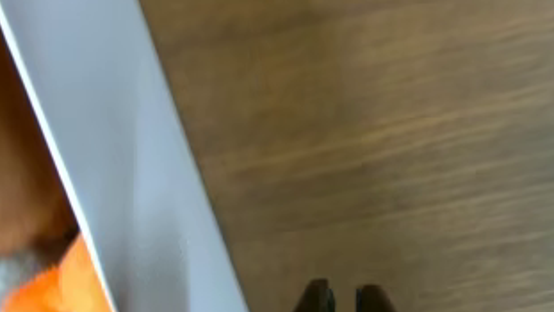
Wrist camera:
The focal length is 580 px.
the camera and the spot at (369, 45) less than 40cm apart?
Yep.

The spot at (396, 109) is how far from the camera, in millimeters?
Estimated at 200mm.

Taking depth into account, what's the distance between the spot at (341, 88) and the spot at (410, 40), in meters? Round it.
Approximately 0.03m.

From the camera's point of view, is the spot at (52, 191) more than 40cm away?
Nope.

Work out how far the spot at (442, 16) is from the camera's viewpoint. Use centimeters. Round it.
About 19cm from the camera.

